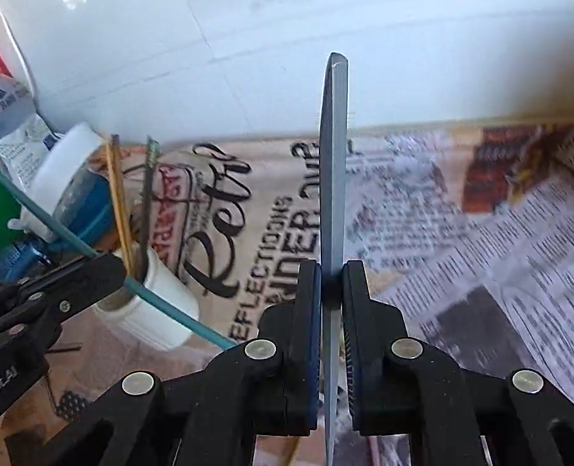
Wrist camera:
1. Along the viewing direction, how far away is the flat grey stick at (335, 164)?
From the viewpoint of this photo, the flat grey stick at (335, 164) is 4.2 inches away.
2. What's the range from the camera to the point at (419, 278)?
The image puts the point at (419, 278) at a depth of 14.0 inches.
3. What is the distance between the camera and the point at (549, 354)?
Relative to the camera, the point at (549, 354) sits at a depth of 10.2 inches.
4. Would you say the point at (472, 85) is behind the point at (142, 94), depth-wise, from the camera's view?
No
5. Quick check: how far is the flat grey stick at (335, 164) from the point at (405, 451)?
Between the flat grey stick at (335, 164) and the point at (405, 451), the distance is 10.5 inches.
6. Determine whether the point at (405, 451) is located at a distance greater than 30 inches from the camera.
No
